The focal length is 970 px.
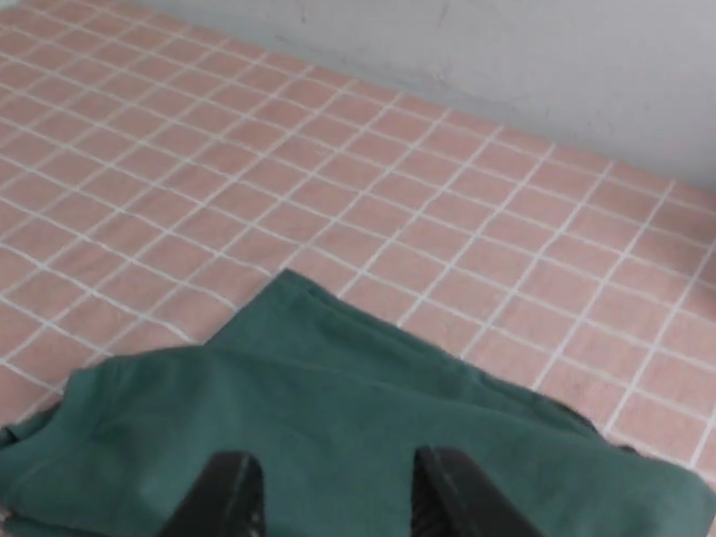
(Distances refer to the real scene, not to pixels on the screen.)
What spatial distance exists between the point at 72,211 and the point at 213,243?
0.396ft

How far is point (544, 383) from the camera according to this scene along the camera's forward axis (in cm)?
60.8

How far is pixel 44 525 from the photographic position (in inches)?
19.82

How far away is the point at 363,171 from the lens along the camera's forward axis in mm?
785

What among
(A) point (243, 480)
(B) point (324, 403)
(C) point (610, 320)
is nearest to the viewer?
(A) point (243, 480)

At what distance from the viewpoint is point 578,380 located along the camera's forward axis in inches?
24.04

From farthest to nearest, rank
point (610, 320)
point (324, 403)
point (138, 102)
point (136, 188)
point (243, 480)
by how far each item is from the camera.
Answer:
1. point (138, 102)
2. point (136, 188)
3. point (610, 320)
4. point (324, 403)
5. point (243, 480)

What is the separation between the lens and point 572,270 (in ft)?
2.28

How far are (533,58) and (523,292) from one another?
0.751ft

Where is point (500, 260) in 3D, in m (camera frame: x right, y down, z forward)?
(0.102, -0.006, 0.701)

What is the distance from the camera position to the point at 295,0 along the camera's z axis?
901 millimetres

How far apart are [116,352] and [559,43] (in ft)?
1.39

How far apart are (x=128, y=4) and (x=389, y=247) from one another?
0.50 metres

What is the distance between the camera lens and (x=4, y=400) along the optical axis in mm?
588

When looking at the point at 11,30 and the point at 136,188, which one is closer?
the point at 136,188

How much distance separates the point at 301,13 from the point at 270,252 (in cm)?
30.5

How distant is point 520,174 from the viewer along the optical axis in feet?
2.58

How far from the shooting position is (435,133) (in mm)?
835

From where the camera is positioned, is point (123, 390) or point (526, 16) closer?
point (123, 390)

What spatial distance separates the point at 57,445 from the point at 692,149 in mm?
523

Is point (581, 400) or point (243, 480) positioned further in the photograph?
point (581, 400)

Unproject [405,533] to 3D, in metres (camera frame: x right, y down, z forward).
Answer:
(0.023, 0.132, 0.485)

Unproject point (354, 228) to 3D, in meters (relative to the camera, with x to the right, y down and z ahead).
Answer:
(-0.002, -0.030, 0.728)
